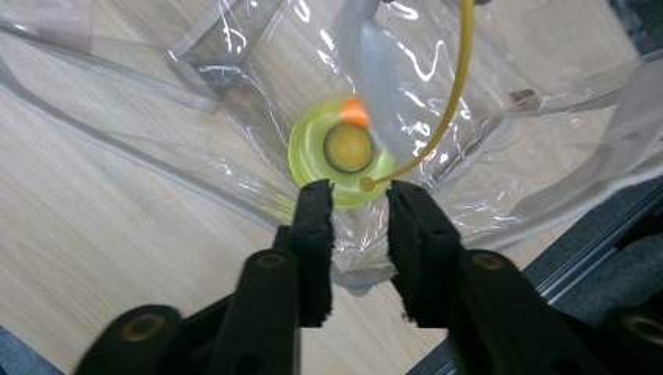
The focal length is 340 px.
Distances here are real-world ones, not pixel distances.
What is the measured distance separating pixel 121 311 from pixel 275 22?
29.0 centimetres

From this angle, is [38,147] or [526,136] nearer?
[38,147]

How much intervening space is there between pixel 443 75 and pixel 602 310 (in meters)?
1.241

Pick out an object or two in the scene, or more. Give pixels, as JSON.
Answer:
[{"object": "thin yellow cord", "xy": [454, 100]}]

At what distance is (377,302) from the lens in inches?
13.04

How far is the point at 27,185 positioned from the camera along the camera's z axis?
0.281 m

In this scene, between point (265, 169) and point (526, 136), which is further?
point (526, 136)

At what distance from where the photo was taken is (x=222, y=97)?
287 mm

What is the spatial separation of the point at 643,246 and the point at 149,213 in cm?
143.0

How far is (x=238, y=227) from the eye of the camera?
0.305m

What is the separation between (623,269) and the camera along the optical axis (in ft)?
3.603

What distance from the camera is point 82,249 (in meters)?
0.293

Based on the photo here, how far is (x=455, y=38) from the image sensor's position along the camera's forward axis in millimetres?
302

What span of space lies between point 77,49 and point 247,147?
5.25 inches

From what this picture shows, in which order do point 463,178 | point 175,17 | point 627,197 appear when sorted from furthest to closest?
point 627,197, point 463,178, point 175,17

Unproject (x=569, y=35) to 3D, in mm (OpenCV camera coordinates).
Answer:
(224, -143, 314)

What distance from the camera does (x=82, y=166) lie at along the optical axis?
283 mm

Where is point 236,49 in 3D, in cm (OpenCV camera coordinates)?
(-7.8, -11.6, 28.2)
